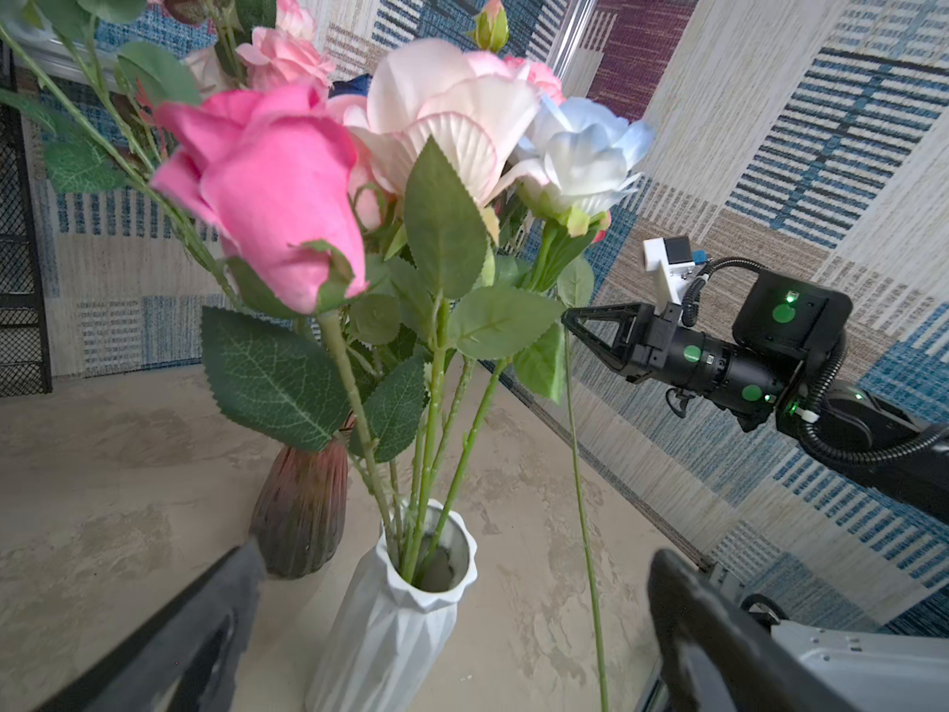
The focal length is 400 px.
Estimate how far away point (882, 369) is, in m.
0.551
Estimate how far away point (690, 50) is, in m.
0.666
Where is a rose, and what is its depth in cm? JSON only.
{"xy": [257, 171], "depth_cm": 9.3}
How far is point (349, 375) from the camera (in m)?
0.150
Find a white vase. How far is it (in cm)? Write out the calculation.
Location: (395, 621)
Endpoints: (345, 595), (446, 641)
Size in pixels = √((446 − 345)² + (641 − 595)²) = 111 px
True size ≈ 7.4 cm
Distance from the camera = focal length × true size / size in pixels = 400 × 7.4 / 111 = 26.7 cm
